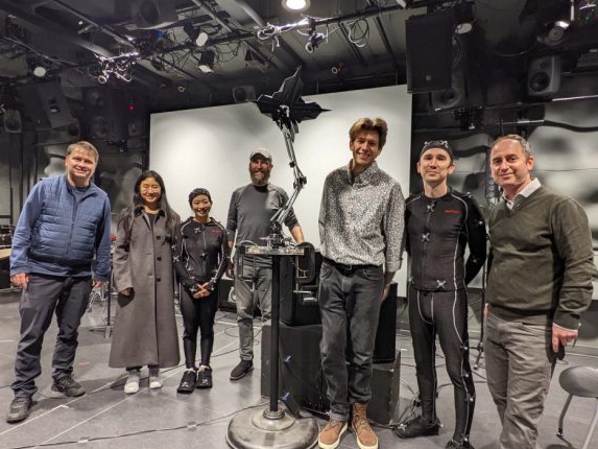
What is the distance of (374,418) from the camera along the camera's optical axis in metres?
2.16

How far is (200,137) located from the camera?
5.32 m

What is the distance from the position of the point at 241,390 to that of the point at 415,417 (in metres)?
1.21

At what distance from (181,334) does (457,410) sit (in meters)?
3.02

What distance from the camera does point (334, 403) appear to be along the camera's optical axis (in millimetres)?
1944

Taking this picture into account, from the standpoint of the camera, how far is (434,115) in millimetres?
4350

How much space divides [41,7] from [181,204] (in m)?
2.76

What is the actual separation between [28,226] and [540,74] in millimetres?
4521

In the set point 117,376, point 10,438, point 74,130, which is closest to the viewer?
point 10,438

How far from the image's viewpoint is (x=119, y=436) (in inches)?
78.2

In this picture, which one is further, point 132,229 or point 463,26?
point 463,26

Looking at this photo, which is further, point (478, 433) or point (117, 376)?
point (117, 376)

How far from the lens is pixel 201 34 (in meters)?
3.74

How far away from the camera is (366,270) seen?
183 cm

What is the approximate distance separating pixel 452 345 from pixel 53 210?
2501 millimetres

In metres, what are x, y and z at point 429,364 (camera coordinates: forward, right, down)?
(1.95, 0.71, 0.77)

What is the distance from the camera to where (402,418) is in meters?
2.24

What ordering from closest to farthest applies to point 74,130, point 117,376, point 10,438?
point 10,438
point 117,376
point 74,130

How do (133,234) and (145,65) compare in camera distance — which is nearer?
(133,234)

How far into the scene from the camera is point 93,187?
8.23ft

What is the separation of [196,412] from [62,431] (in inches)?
29.1

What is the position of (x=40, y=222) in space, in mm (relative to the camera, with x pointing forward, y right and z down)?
(2273, -1647, -10)

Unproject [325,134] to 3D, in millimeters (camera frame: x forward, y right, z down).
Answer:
(4561, 332, -1149)
